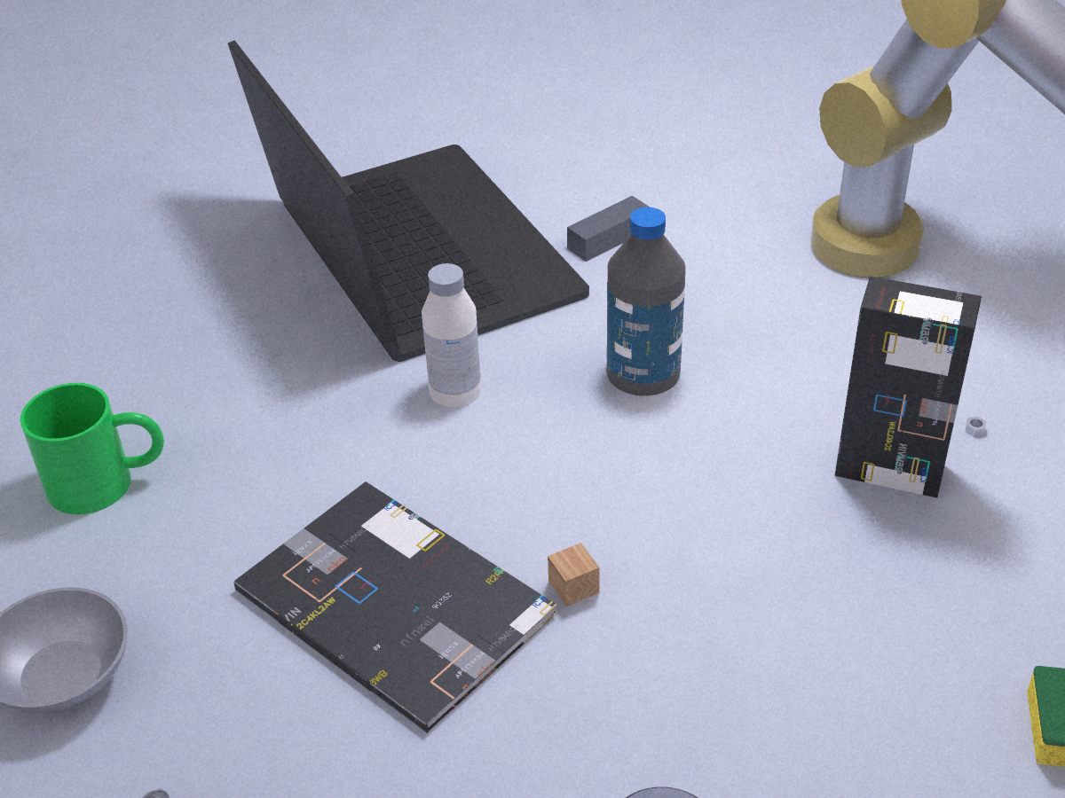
spatial distance the bottle at [451, 339] to the nut at [974, 424] = 0.46 m
the nut at [974, 424] depth (from camera) = 1.28 m
est. distance the box at [905, 384] to the book at [396, 604] = 0.44 m
est. distance the spot at pixel [477, 250] to the spot at pixel [540, 606] = 0.47 m
the book at [396, 604] observed depth = 1.13 m
the spot at pixel [477, 250] z distance from camera = 1.48 m
the spot at pixel [459, 551] ↔ the spot at pixel [437, 336] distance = 0.20 m
less depth (the spot at pixel [549, 268] vs the spot at pixel [459, 551]) = The spot at pixel [459, 551]
